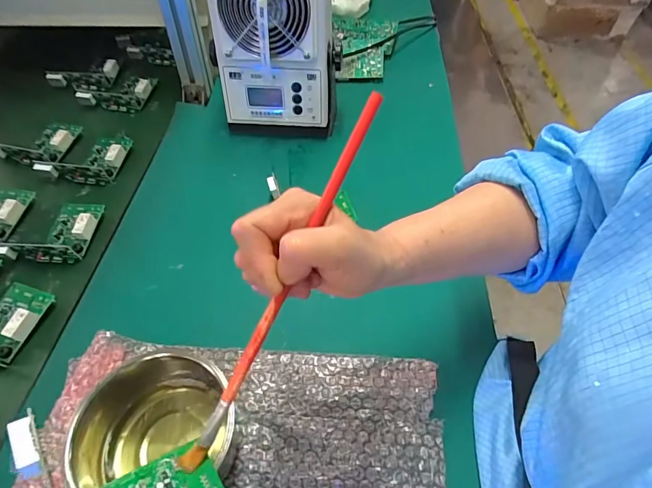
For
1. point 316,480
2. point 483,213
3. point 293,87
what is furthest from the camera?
point 293,87

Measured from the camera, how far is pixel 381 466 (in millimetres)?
347

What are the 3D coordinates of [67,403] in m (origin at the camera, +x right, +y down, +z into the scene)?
(-0.229, 0.141, 0.368)

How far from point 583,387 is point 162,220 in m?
0.52

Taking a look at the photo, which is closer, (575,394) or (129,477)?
(575,394)

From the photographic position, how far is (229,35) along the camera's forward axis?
0.53 metres

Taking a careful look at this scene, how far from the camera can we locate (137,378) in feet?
1.13

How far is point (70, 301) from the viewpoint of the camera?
1.520 feet

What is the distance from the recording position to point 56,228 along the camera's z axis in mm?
514

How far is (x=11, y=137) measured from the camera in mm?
757

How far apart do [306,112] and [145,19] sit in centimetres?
31.8

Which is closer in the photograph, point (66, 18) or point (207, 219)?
point (207, 219)

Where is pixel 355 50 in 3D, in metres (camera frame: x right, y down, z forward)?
(0.052, -0.346, 0.740)

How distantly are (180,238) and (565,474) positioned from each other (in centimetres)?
49.5

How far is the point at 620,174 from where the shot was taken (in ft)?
0.85

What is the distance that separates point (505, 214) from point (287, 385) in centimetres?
25.0

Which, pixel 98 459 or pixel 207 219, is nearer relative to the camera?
pixel 98 459

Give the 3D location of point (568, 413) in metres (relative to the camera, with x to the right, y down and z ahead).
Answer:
(0.128, 0.090, 0.218)

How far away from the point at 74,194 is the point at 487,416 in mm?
576

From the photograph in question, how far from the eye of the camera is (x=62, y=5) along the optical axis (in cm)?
67.3

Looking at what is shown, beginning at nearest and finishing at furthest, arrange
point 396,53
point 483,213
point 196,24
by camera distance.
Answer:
1. point 483,213
2. point 196,24
3. point 396,53

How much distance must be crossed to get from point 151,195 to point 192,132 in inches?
5.33

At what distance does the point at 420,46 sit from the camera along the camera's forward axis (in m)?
0.84
